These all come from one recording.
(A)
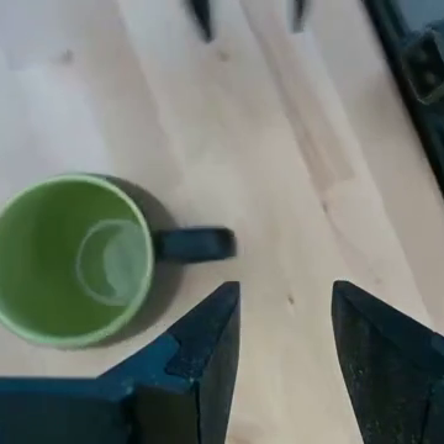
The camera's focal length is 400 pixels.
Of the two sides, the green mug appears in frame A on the left.
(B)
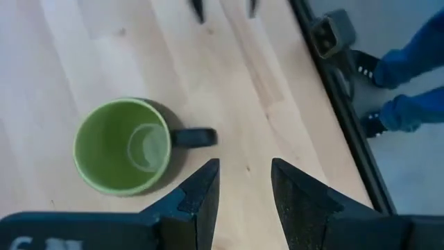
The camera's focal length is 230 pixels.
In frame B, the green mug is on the left.
